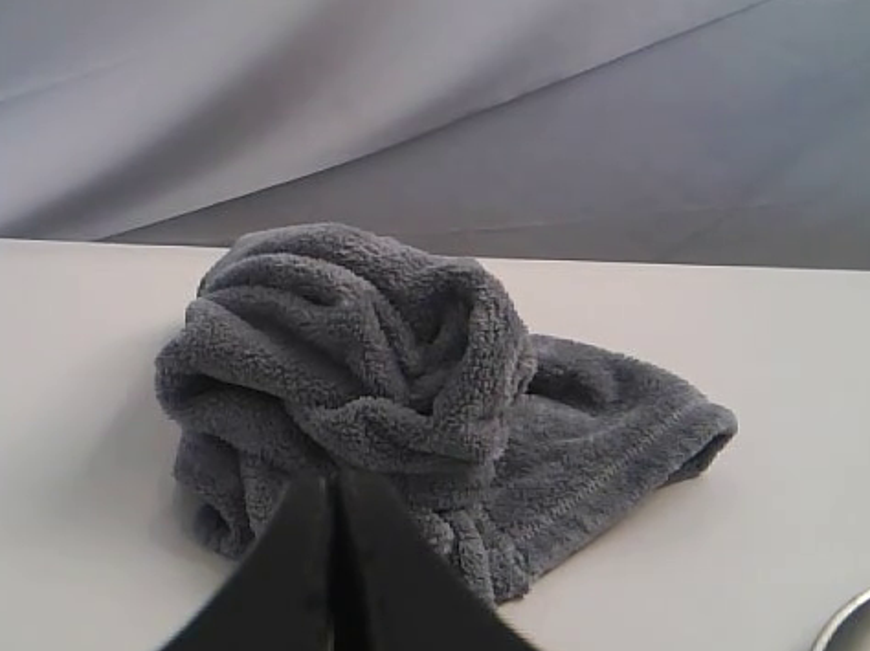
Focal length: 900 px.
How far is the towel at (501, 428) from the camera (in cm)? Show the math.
True size ≈ 27.7 cm
Opposite edges: (157, 368), (707, 465)
Apparent size = √((707 - 157)² + (465 - 368)²) = 558 px
Depth = focal length × true size / apparent size = 900 × 27.7 / 558 = 44.7 cm
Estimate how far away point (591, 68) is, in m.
1.03
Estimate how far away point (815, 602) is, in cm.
39.1
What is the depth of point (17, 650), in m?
0.37
